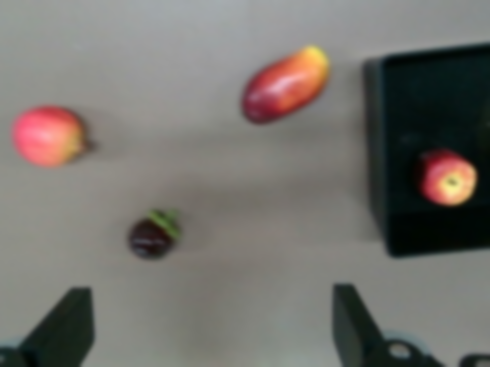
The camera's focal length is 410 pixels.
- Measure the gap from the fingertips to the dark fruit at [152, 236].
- 394 mm
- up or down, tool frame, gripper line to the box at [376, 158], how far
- 12 mm up
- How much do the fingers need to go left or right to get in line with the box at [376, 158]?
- 176 mm right
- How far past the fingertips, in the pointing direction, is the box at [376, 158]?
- 337 mm
